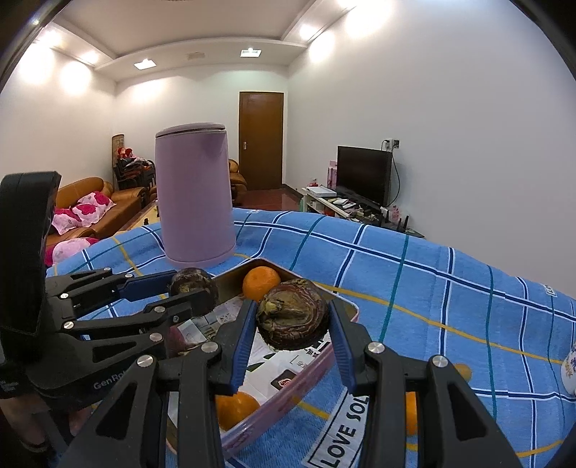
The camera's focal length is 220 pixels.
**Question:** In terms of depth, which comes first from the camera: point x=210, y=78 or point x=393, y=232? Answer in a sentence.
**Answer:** It's point x=393, y=232.

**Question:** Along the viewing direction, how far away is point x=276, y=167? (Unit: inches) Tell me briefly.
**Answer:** 167.2 inches, roughly.

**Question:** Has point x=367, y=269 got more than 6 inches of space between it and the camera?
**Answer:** yes

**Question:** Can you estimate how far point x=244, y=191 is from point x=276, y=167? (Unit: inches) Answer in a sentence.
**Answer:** It's about 50.9 inches.

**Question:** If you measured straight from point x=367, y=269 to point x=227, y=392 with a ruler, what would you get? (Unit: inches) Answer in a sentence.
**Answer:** The distance is about 10.5 inches.

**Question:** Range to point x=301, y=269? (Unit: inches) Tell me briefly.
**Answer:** Estimated at 13.0 inches.

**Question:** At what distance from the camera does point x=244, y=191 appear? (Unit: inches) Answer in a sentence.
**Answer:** The depth is 129.3 inches.

